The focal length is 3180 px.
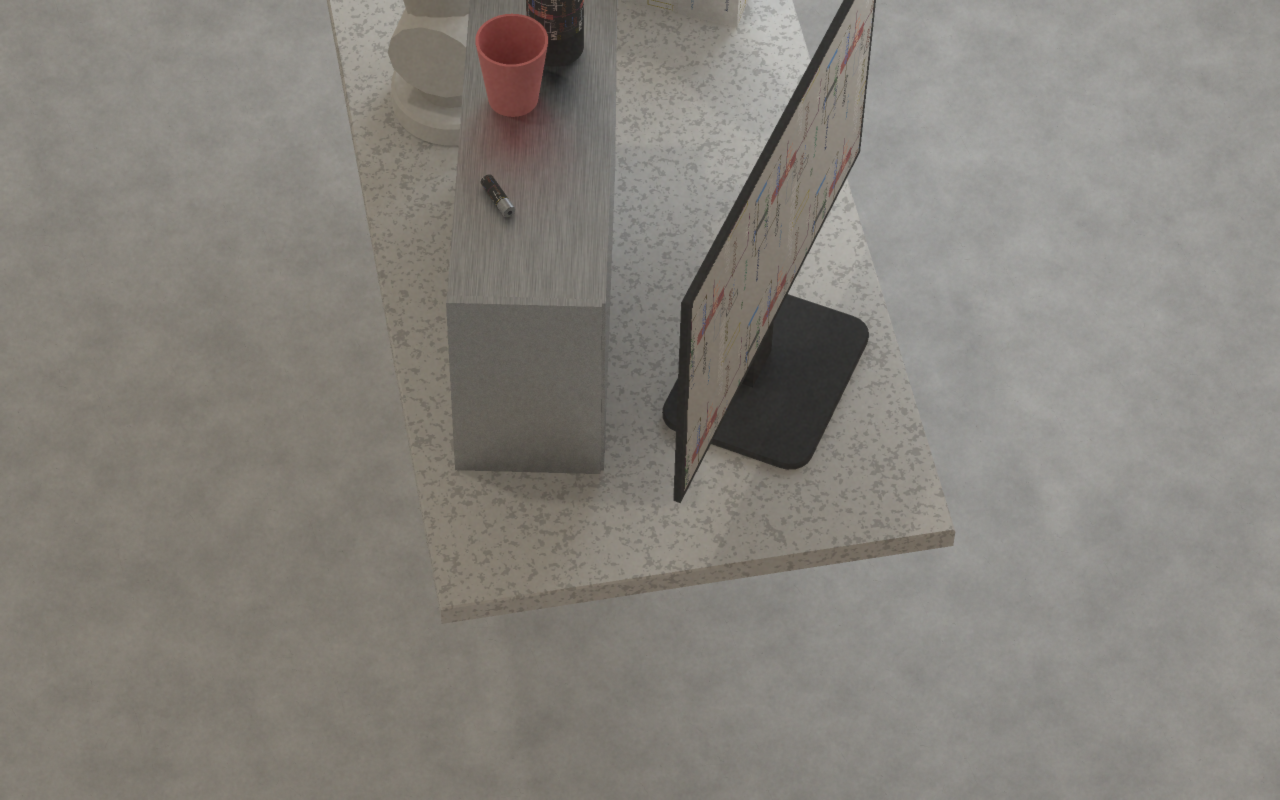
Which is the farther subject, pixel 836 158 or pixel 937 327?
pixel 937 327

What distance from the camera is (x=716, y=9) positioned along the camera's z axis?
3744 mm

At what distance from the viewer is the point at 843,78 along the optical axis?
129.60 inches

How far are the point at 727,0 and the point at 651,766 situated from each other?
3.046 ft

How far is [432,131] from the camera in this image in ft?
11.878

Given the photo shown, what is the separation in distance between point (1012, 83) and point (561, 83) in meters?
1.389

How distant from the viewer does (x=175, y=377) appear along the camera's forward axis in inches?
165.96

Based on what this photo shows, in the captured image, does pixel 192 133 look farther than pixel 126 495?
Yes

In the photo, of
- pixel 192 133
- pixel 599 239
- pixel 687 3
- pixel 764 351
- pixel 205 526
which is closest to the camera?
pixel 599 239

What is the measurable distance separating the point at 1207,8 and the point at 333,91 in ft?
4.200

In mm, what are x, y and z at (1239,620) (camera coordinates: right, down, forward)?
(755, 278, 4007)

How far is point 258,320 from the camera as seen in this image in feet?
14.028

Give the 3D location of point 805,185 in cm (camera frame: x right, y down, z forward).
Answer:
(17.1, -22.2, 328.7)

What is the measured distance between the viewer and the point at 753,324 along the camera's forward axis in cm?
326.9

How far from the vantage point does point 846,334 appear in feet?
11.380

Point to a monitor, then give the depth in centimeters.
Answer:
(739, 300), 316.6 centimeters

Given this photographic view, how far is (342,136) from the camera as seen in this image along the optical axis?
176.31 inches

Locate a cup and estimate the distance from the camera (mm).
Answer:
(512, 62), 3300 mm

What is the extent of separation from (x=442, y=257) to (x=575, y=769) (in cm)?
70.2
